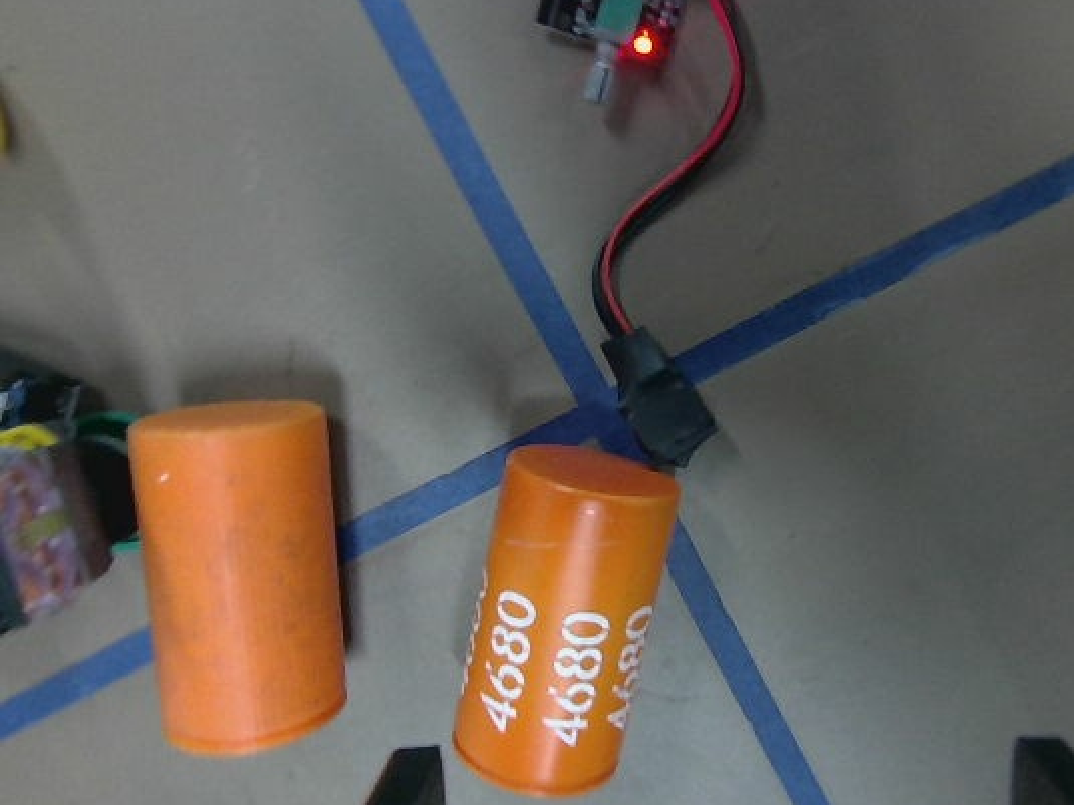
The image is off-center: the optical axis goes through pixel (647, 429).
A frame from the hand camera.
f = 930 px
Estimate the camera-relative 3D coordinates of the black connector. Units: meters. Axes: x right, y down, z forward. -> 0.005, -0.004, 0.248
In the camera's frame, with x right, y down, z forward, what is the (x, y, z) position of the orange cylinder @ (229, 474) in meters? -> -0.100, 0.011, 0.222
